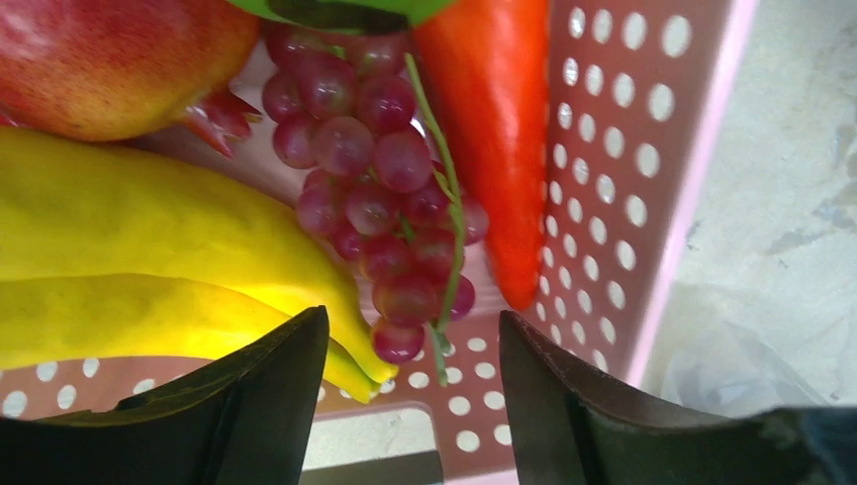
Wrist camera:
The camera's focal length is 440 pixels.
Q1. What about the red pepper at (495, 152), within 10 cm of the jaw tips?
A1. Yep.

Q2. What about the pink basket at (647, 202), within 3 cm of the jaw tips?
A2. Nope.

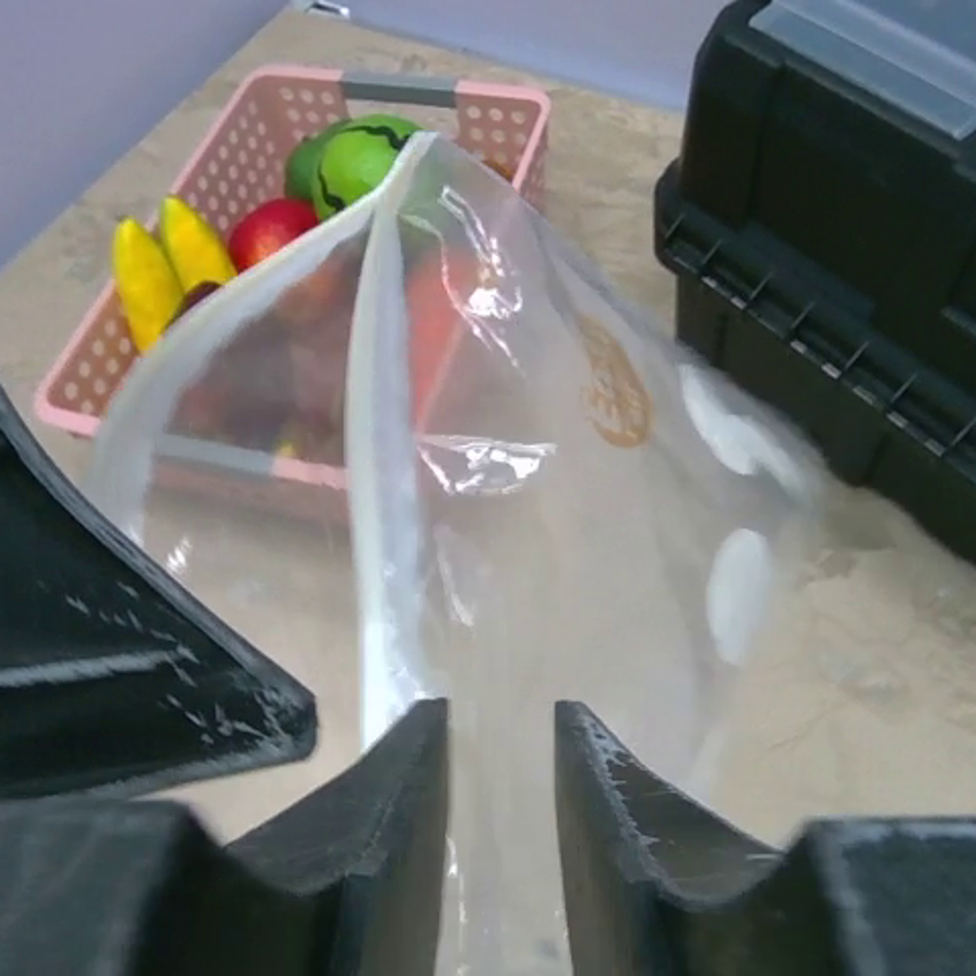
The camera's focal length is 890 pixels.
Q3. What about the zip-top bag at (615, 511), within 24 cm of the jaw tips?
A3. Nope.

Q4. What about the food at (336, 161), within 30 cm of the jaw tips?
A4. Nope.

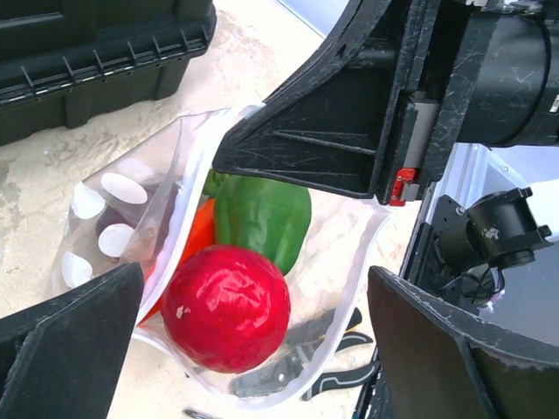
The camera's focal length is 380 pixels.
Q5. What about the red apple at (227, 305), within 2.5 cm of the jaw tips?
A5. Nope.

Q6. What about the green pepper at (262, 214), within 20 cm of the jaw tips?
A6. Yep.

